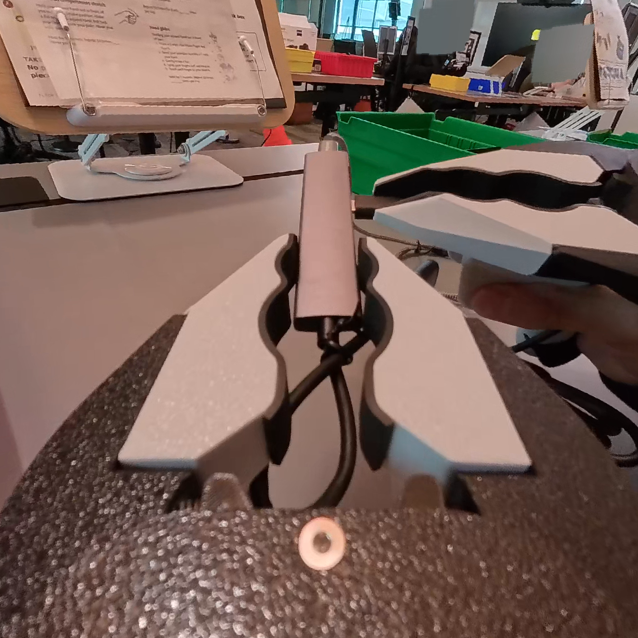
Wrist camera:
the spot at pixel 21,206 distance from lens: 411 mm
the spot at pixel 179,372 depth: 82 mm
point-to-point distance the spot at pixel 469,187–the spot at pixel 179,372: 139 mm
